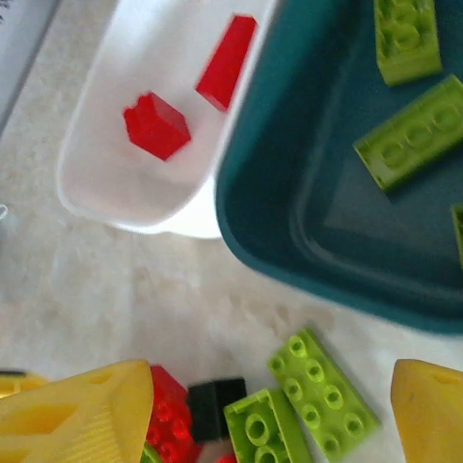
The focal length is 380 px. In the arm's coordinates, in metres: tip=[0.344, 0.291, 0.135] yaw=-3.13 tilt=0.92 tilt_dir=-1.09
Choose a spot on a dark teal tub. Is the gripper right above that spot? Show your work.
Dark teal tub: at (307, 219)
Where the gripper would land: (392, 374)
Gap right in the image ~ -0.041 m
Gap up in the image ~ 0.091 m
Image right, in the arm's axes = (cos(yaw), sin(yaw)) = (cos(-3.13), sin(-3.13)) = (-1.000, -0.012)
Image up, in the arm's axes = (-sin(yaw), cos(yaw)) = (0.012, -1.000)
Move = gap right * image right + gap up * image up = -0.041 * (-1.000, -0.012) + 0.091 * (0.012, -1.000) = (0.042, -0.091) m
Goal = tip + move = (0.344, 0.291) + (0.042, -0.091) = (0.386, 0.200) m
Length of the move = sqrt(0.042**2 + (-0.091)**2) = 0.100 m
Lined up (within 0.02 m)? 0.100 >= 0.02, so no
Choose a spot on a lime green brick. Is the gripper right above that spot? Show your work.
Lime green brick: at (338, 417)
Where the gripper would land: (392, 374)
Gap right in the image ~ -0.027 m
Gap up in the image ~ -0.021 m
Image right, in the arm's axes = (cos(yaw), sin(yaw)) = (cos(-3.13), sin(-3.13)) = (-1.000, -0.012)
Image up, in the arm's axes = (-sin(yaw), cos(yaw)) = (0.012, -1.000)
Move = gap right * image right + gap up * image up = -0.027 * (-1.000, -0.012) + (-0.021) * (0.012, -1.000) = (0.027, 0.021) m
Goal = tip + move = (0.344, 0.291) + (0.027, 0.021) = (0.371, 0.312) m
Length of the move = sqrt(0.027**2 + 0.021**2) = 0.034 m
Lined up (within 0.02 m)? 0.034 >= 0.02, so no
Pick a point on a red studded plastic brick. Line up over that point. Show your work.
Red studded plastic brick: at (168, 436)
Where the gripper would land: (392, 374)
Gap right in the image ~ -0.131 m
Gap up in the image ~ -0.035 m
Image right, in the arm's axes = (cos(yaw), sin(yaw)) = (cos(-3.13), sin(-3.13)) = (-1.000, -0.012)
Image up, in the arm's axes = (-sin(yaw), cos(yaw)) = (0.012, -1.000)
Move = gap right * image right + gap up * image up = -0.131 * (-1.000, -0.012) + (-0.035) * (0.012, -1.000) = (0.131, 0.037) m
Goal = tip + move = (0.344, 0.291) + (0.131, 0.037) = (0.475, 0.328) m
Length of the move = sqrt(0.131**2 + 0.037**2) = 0.136 m
Lined up already (within 0.02 m)? 0.136 >= 0.02, so no
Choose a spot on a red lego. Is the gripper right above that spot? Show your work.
Red lego: at (157, 127)
Where the gripper would land: (392, 374)
Gap right in the image ~ -0.146 m
Gap up in the image ~ 0.176 m
Image right, in the arm's axes = (cos(yaw), sin(yaw)) = (cos(-3.13), sin(-3.13)) = (-1.000, -0.012)
Image up, in the arm's axes = (-sin(yaw), cos(yaw)) = (0.012, -1.000)
Move = gap right * image right + gap up * image up = -0.146 * (-1.000, -0.012) + 0.176 * (0.012, -1.000) = (0.148, -0.174) m
Goal = tip + move = (0.344, 0.291) + (0.148, -0.174) = (0.492, 0.117) m
Length of the move = sqrt(0.148**2 + (-0.174)**2) = 0.228 m
Lined up (within 0.02 m)? 0.228 >= 0.02, so no
